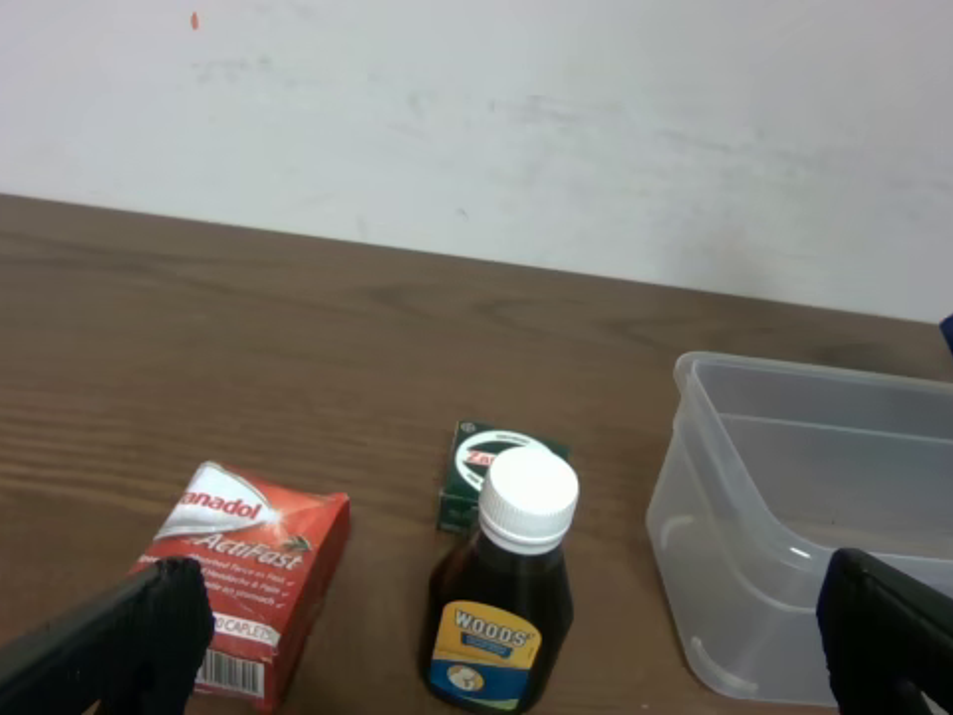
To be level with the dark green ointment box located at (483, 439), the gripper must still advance 0.219 meters.
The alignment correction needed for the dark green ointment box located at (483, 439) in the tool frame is 0.009 meters to the left and 0.118 meters down.
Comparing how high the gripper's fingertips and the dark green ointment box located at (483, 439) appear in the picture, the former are lower.
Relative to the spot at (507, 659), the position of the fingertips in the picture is higher.
